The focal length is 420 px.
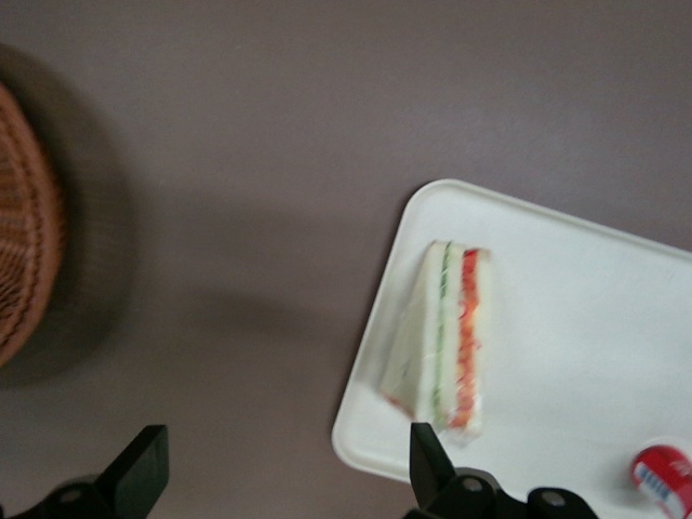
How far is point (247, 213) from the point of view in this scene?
0.341m

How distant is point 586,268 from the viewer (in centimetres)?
34.5

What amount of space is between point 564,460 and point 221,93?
1.405 feet

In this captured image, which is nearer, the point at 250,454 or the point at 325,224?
the point at 325,224

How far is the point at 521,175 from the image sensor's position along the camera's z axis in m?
0.334

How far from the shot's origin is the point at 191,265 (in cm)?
34.9

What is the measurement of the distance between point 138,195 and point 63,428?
22.5cm

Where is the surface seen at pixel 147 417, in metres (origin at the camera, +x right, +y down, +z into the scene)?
(-0.180, 0.137, 0.373)

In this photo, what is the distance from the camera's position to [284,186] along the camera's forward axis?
0.338 m

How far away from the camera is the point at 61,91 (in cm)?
32.5

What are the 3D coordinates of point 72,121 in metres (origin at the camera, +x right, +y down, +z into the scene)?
(-0.218, -0.113, 0.329)

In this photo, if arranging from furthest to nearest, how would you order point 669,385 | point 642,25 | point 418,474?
point 669,385 > point 642,25 > point 418,474

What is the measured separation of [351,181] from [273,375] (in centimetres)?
18.0

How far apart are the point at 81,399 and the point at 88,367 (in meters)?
0.032

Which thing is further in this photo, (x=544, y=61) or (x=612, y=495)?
(x=612, y=495)

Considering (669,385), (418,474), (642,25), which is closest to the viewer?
(418,474)

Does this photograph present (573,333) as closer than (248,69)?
No

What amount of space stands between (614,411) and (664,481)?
5.8 centimetres

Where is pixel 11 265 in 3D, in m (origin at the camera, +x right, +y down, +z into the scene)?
(-0.269, 0.000, 0.332)

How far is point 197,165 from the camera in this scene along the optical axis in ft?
1.099

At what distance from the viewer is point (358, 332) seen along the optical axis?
358mm

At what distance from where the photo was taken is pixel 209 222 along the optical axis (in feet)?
1.124

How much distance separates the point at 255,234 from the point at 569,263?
26.0 centimetres
